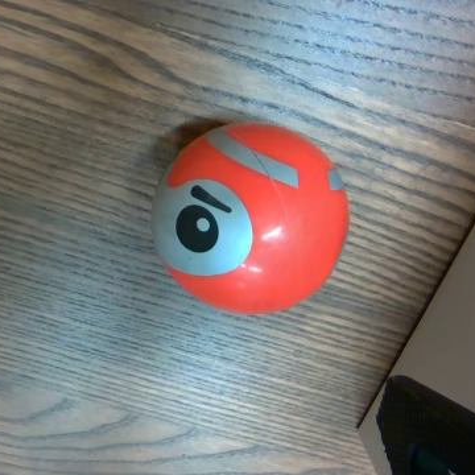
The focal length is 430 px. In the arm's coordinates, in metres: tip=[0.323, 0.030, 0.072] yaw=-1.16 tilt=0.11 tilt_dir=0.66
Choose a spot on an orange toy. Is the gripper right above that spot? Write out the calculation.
Orange toy: at (250, 203)
Spot straight below the gripper: (178, 253)
Offset right in the image ≈ 0.019 m
Offset up in the image ≈ 0.035 m
Image right, in the arm's axes = (cos(yaw), sin(yaw)) = (cos(-1.16), sin(-1.16)) = (0.399, -0.917)
Image up, in the arm's axes = (-sin(yaw), cos(yaw)) = (0.917, 0.399)
Move = offset right × image right + offset up × image up = 0.019 × (0.399, -0.917) + 0.035 × (0.917, 0.399) = (0.040, -0.003) m
New position = tip + move = (0.323, 0.030) + (0.040, -0.003) = (0.363, 0.027) m
Distance to move = √(0.040² + (-0.003)²) = 0.040 m
Lined up (within 0.02 m)? 0.040 ≥ 0.02, so no
